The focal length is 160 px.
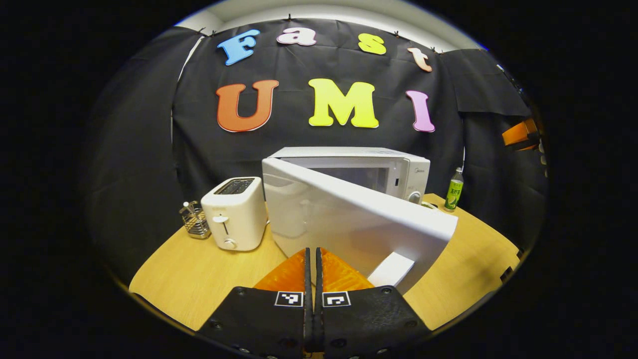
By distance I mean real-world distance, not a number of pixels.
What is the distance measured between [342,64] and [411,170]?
0.704 metres

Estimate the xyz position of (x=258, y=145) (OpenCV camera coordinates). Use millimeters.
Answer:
(-253, -178, 641)

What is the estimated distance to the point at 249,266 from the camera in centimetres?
27.9

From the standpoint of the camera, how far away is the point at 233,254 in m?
0.310

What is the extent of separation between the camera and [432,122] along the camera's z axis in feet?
2.242

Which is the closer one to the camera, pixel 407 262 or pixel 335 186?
pixel 407 262

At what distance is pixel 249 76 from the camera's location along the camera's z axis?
54.4cm

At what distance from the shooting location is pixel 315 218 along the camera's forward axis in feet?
0.599

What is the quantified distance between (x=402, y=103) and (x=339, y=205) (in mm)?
834

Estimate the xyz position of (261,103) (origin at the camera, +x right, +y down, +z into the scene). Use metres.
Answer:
(-0.245, -0.391, 0.595)

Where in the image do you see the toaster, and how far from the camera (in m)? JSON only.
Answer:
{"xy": [234, 213], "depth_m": 0.288}

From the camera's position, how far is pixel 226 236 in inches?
11.74

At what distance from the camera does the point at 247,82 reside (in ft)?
1.812

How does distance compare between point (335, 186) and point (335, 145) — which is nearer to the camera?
point (335, 186)

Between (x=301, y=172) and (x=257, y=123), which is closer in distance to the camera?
(x=301, y=172)

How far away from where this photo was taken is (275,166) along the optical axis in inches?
10.01

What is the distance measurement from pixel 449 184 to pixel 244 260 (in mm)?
1109

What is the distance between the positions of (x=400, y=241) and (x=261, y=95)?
75.6 cm
